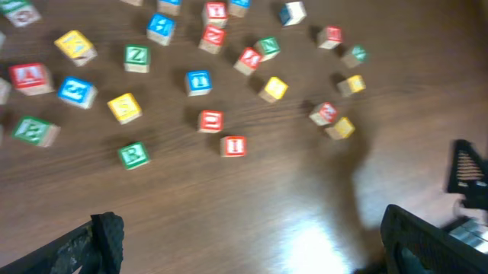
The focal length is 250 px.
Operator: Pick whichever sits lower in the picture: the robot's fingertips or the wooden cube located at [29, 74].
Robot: the robot's fingertips
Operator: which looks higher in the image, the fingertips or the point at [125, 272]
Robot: the fingertips
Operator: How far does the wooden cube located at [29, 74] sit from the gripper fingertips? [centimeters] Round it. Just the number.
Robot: 37
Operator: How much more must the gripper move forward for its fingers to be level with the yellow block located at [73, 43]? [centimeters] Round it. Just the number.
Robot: 28
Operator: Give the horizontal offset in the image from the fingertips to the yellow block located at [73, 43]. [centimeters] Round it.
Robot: left 23
